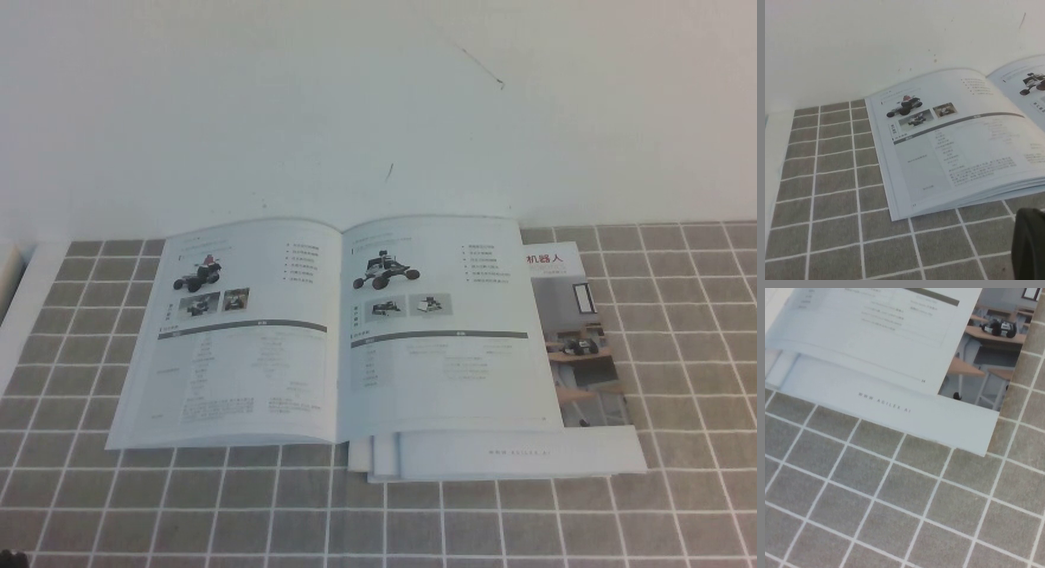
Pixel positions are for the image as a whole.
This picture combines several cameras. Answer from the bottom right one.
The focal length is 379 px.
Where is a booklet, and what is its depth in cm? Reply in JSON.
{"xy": [890, 404], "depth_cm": 36.6}
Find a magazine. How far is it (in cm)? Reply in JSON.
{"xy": [990, 357], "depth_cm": 37.7}
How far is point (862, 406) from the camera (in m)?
0.367
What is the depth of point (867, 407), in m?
0.366
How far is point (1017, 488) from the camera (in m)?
0.338
